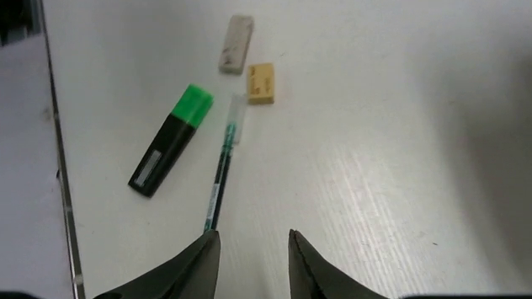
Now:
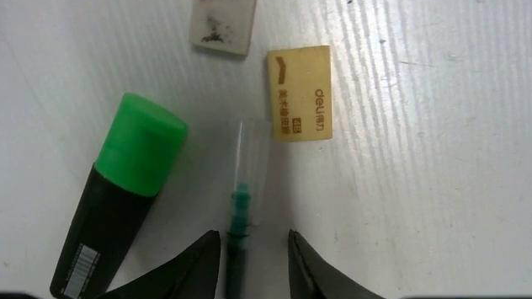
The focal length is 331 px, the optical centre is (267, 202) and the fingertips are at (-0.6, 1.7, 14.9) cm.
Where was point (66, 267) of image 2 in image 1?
[142, 165]
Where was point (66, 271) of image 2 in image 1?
[140, 168]
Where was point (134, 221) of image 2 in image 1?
[183, 138]
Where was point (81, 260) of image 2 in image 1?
[151, 159]
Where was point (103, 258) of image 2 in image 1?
[163, 158]
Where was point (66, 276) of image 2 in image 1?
[139, 171]
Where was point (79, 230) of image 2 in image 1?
[155, 143]
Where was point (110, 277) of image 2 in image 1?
[163, 173]
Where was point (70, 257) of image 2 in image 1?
[145, 159]
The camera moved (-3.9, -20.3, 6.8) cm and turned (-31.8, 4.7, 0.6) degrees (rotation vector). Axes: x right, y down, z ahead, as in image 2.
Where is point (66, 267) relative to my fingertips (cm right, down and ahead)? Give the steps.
In image 1: (142, 165)
Lens distortion: small
With the camera's turn undone = (142, 165) rotated by (31.8, -4.7, -0.6) degrees = (68, -63)
Shift in y = -63 - 267 = -330 px
Pixels from centre = -63 - 202 = -265 px
Depth = (focal length · move down - pixels from centre · move ahead) / shift = (331 · (-20.3) - (-265) · 6.8) / (-330) = (-6719.3 - (-1802)) / (-330) = -4917.3 / (-330) = 14.9 cm
Right of the camera = (x - centre x) · depth / focal length = (66 - 267) · 14.9 / 331 = -9.0 cm
Down from the camera = (y - centre y) · depth / focal length = (267 - 202) · 14.9 / 331 = 2.9 cm
Offset = (right, down, depth) - fingertips = (-9.0, 2.9, 14.9) - (-0.6, 1.7, 14.9) = (-8.4, 1.2, 0.0) cm
Between the fingers? no
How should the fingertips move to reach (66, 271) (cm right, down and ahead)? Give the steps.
In image 1: (140, 168)
Lens distortion: small
With the camera's turn undone = (140, 168) rotated by (31.8, -4.7, -0.6) degrees = (67, -58)
Shift in y = -58 - 271 = -329 px
Pixels from centre = -58 - 202 = -260 px
Depth = (focal length · move down - pixels from centre · move ahead) / shift = (331 · (-20.3) - (-260) · 6.8) / (-329) = (-6719.3 - (-1768)) / (-329) = -4951.3 / (-329) = 15.0 cm
Right of the camera = (x - centre x) · depth / focal length = (66 - 267) · 15.0 / 331 = -9.1 cm
Down from the camera = (y - centre y) · depth / focal length = (271 - 202) · 15.0 / 331 = 3.1 cm
Offset = (right, down, depth) - fingertips = (-9.1, 3.1, 15.0) - (-0.6, 1.7, 14.9) = (-8.5, 1.4, 0.1) cm
Between the fingers? no
